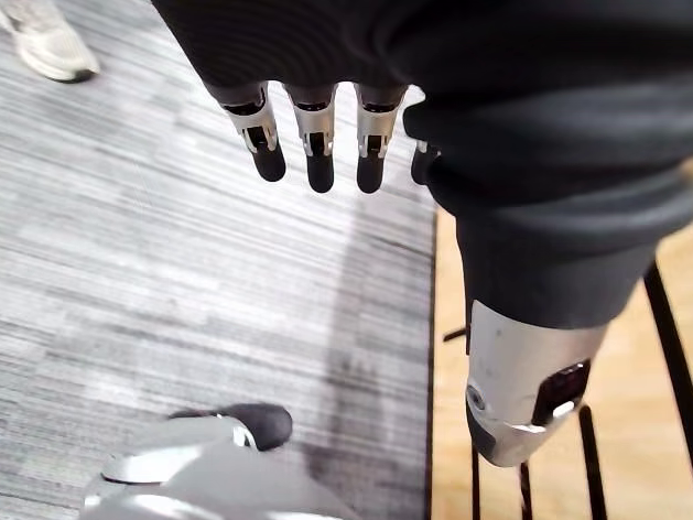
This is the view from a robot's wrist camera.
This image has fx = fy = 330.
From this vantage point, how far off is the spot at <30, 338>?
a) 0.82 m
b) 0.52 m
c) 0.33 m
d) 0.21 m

b

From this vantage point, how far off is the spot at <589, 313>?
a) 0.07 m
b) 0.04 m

a

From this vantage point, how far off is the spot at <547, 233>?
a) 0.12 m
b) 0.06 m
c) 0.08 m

b

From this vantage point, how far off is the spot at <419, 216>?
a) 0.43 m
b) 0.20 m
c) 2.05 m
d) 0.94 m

d

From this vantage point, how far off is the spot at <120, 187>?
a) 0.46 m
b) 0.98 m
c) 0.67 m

c

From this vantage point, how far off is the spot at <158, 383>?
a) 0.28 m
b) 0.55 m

b

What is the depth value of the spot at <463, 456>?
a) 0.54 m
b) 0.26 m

a

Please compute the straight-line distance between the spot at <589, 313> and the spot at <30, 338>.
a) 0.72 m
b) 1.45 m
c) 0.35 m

a

